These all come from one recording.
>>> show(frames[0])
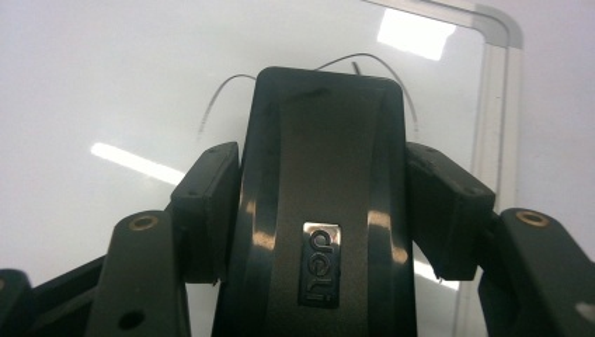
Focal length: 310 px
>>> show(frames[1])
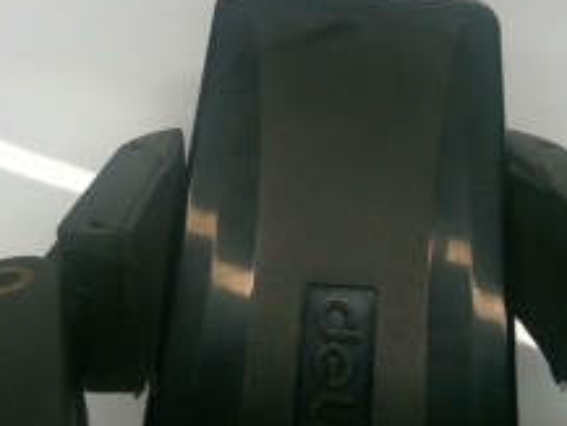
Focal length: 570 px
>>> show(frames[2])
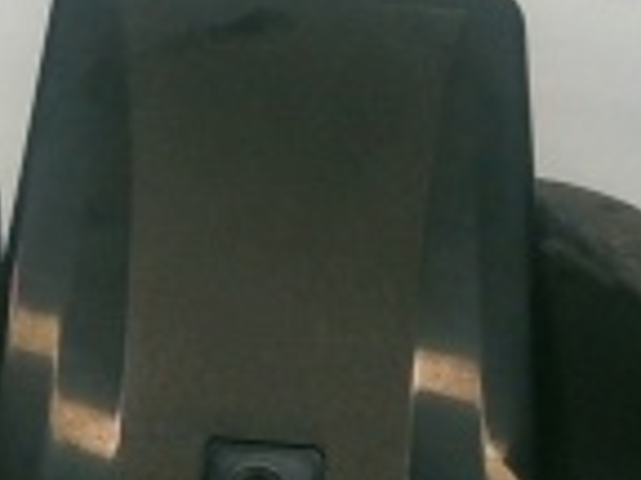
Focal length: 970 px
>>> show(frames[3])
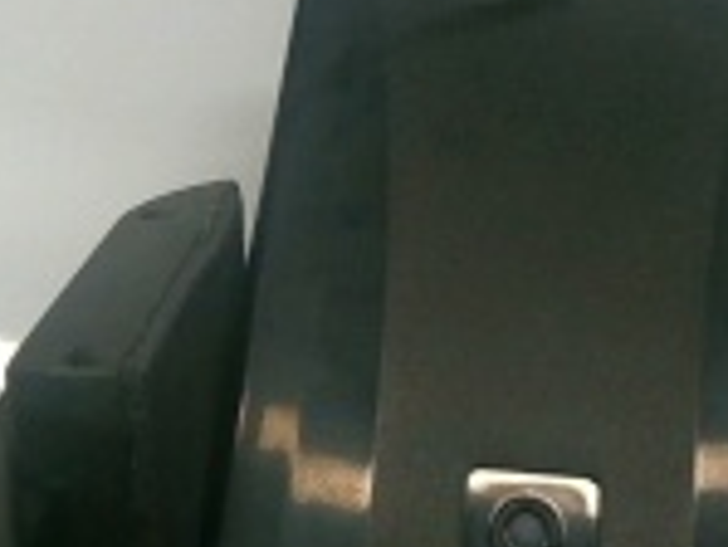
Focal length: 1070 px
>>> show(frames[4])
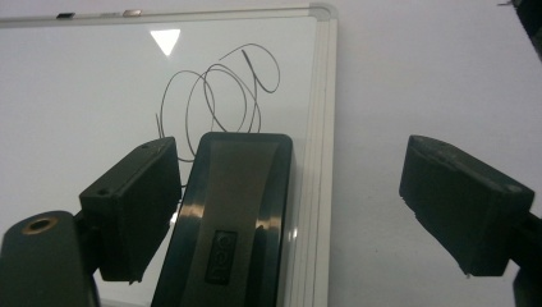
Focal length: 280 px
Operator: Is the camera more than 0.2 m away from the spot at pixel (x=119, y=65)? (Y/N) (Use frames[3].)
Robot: N
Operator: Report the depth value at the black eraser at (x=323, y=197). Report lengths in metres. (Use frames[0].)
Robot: 0.079
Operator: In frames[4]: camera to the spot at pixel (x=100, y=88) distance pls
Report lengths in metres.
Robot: 0.232
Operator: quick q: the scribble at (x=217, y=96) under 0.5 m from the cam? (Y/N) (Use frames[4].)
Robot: Y
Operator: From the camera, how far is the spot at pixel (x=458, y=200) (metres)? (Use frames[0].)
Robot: 0.067
